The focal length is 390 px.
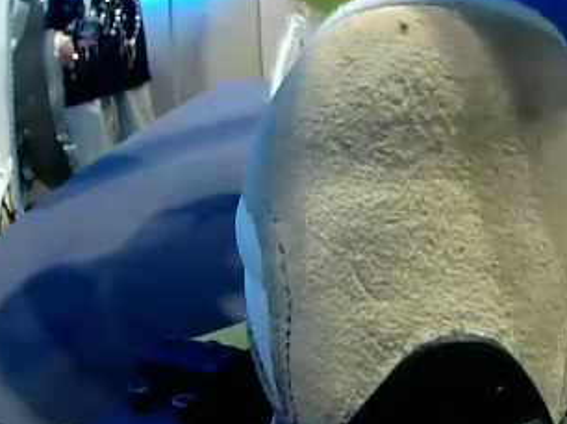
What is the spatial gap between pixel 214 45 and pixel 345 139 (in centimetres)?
206.6

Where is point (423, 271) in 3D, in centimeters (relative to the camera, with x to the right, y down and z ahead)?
(2.0, 0.9, 5.4)

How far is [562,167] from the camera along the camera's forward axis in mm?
51

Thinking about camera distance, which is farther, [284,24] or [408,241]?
[284,24]

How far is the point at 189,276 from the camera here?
21.2 centimetres

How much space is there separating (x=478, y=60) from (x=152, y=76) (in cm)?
210.5

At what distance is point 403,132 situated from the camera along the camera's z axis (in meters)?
0.053

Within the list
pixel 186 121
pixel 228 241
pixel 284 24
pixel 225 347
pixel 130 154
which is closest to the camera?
pixel 225 347

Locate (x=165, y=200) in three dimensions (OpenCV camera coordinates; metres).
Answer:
(-0.098, -0.007, 0.311)

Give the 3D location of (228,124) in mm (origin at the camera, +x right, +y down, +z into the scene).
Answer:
(-76, -111, 506)

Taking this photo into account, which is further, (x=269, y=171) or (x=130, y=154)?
(x=130, y=154)

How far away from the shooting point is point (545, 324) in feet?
0.174

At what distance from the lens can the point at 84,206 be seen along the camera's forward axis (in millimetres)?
326

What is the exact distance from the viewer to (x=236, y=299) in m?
0.190

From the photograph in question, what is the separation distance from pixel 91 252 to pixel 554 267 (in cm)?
27.0

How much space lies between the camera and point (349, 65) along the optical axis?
5.3cm

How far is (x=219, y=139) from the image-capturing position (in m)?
0.451

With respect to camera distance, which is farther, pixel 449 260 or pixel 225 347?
pixel 225 347

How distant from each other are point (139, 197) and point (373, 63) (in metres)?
0.309

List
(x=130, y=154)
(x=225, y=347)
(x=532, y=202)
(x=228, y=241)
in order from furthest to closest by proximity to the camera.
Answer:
(x=130, y=154)
(x=228, y=241)
(x=225, y=347)
(x=532, y=202)

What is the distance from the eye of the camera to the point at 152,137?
505 mm

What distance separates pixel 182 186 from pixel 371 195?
0.299 m

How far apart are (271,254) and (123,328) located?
0.149m
